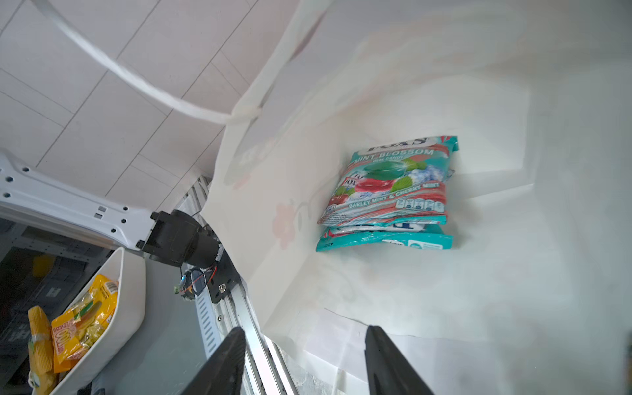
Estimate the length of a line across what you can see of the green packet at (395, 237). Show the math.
Real span ~ 13.7 cm
Endpoints: (320, 239), (452, 236)
Apparent span = sqrt((452 - 320)**2 + (239 - 236)**2) = 132 px
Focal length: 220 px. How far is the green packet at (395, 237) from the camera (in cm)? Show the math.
Distance from the camera = focal length * real span / apparent span = 220 * 13.7 / 132 = 22.8 cm
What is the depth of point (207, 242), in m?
0.438
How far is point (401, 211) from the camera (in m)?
0.225
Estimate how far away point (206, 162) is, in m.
0.687
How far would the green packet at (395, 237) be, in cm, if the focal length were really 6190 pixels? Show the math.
Distance from the camera = focal length * real span / apparent span = 6190 * 13.7 / 132 = 642.4 cm
